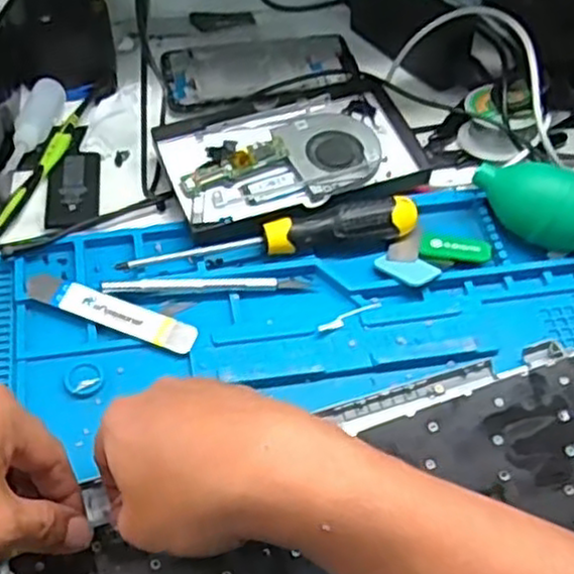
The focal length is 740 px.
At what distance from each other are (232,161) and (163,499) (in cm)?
30.5

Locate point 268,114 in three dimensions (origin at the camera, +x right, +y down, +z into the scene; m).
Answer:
(-0.014, -0.125, 0.563)

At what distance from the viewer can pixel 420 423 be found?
0.387 meters

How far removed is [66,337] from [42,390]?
4.0cm

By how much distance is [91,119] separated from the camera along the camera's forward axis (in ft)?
1.924

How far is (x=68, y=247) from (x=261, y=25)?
29.8 centimetres

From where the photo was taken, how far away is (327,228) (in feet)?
1.621

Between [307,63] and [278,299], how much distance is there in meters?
0.248

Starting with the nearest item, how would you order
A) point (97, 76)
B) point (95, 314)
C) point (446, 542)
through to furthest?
point (446, 542)
point (95, 314)
point (97, 76)

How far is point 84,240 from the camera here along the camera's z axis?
503 mm

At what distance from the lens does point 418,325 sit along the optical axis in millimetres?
470

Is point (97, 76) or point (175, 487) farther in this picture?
point (97, 76)

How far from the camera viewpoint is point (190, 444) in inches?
11.11

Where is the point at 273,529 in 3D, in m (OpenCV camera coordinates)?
(-0.005, 0.089, 0.263)

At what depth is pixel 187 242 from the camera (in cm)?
50.5

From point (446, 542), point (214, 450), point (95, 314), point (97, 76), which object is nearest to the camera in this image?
point (446, 542)

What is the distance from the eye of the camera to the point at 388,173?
0.549 metres

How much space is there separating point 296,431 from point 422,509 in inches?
2.14

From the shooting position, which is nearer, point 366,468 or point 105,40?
point 366,468

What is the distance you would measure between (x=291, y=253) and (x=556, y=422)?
7.79 inches

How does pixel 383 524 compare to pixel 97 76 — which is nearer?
pixel 383 524

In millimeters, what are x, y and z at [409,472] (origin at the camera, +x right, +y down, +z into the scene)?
(45, 69, 271)

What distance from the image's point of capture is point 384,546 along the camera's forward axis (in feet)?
0.815
